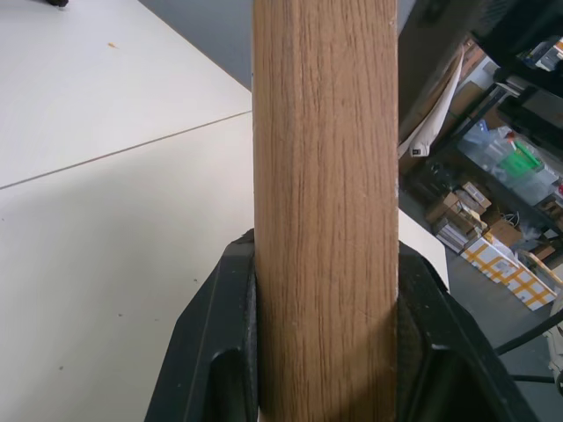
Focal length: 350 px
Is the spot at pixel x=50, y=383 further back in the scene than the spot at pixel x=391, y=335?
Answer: yes
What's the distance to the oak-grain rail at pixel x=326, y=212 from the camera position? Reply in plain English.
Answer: Estimated at 2.6 inches.
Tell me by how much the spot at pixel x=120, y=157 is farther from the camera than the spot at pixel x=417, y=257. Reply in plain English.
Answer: It's 8.7 inches farther away.
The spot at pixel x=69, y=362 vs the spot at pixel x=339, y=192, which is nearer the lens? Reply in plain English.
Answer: That would be the spot at pixel x=339, y=192.
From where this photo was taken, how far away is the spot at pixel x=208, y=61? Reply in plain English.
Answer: 24.2 inches, roughly.
